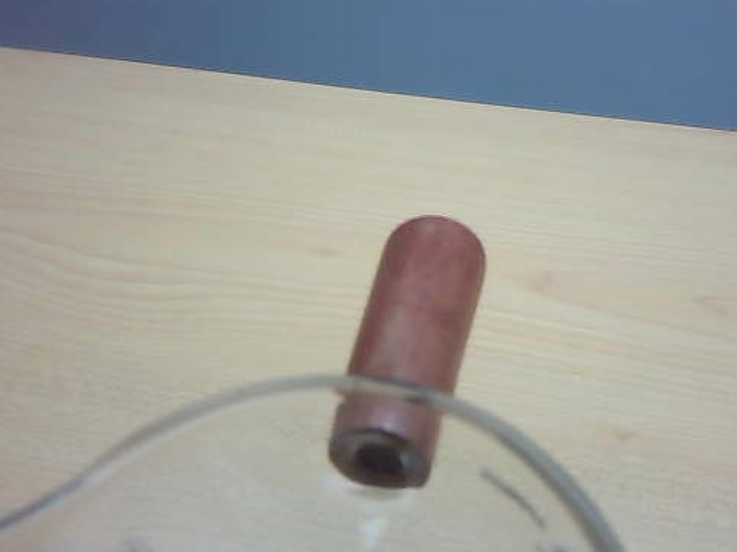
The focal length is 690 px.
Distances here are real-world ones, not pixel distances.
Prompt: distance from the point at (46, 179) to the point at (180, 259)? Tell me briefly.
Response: About 10.2 centimeters, straight-line.

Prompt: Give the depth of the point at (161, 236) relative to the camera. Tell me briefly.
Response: 30.7 centimeters.

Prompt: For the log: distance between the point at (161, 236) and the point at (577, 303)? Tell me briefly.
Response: Estimated: 17.9 centimeters.

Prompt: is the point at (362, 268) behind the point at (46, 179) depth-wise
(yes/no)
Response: No.

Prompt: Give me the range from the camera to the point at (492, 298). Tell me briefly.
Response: About 27.4 centimeters.

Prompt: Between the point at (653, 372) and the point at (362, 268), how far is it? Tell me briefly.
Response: About 12.2 centimeters, straight-line.

